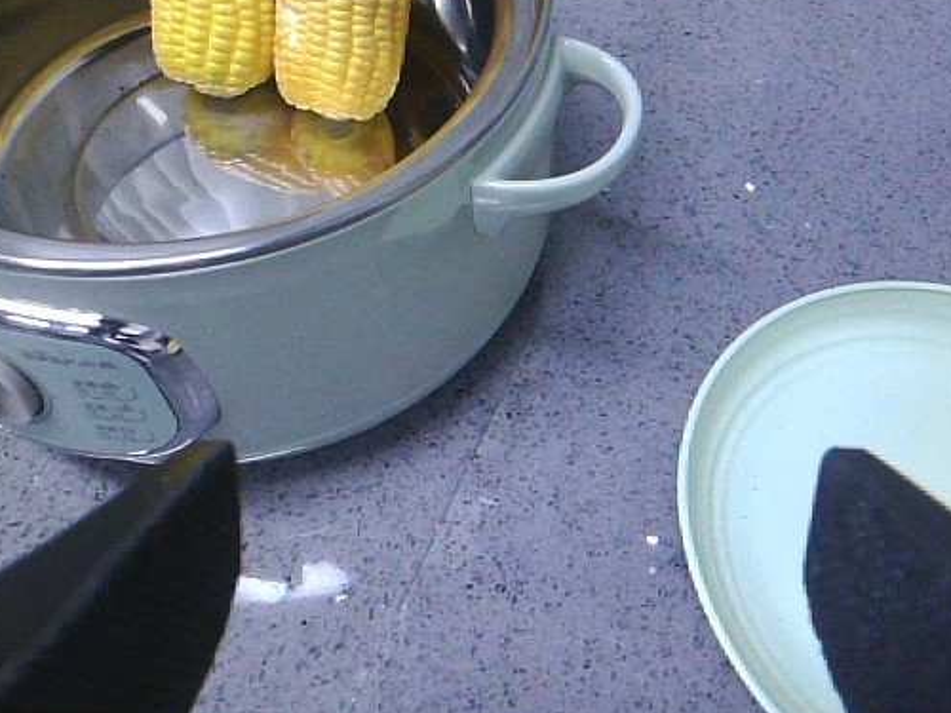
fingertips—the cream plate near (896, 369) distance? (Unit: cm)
I'd put it at 29.1 cm.

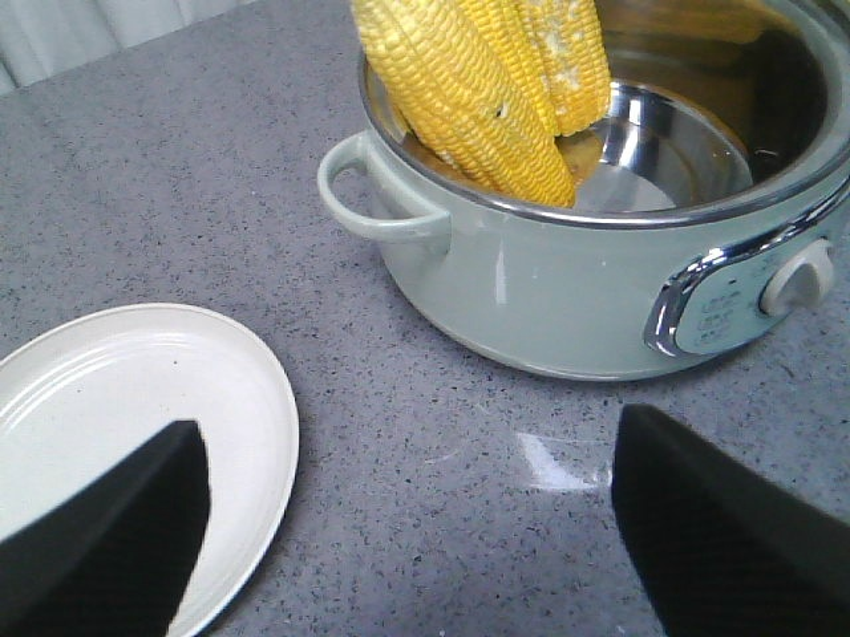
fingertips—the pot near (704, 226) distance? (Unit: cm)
I'd put it at 18.2 cm.

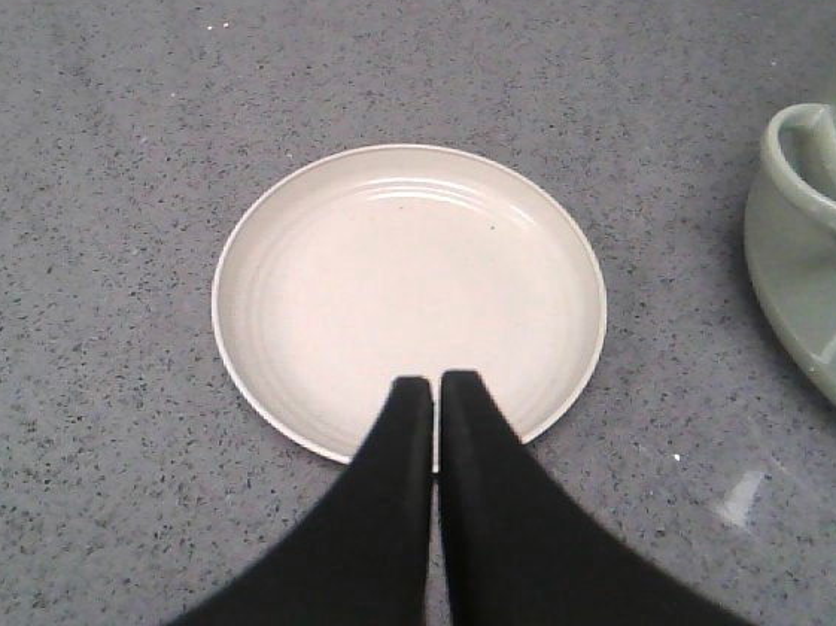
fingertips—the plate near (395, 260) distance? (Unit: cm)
I'd put it at 28.4 cm.

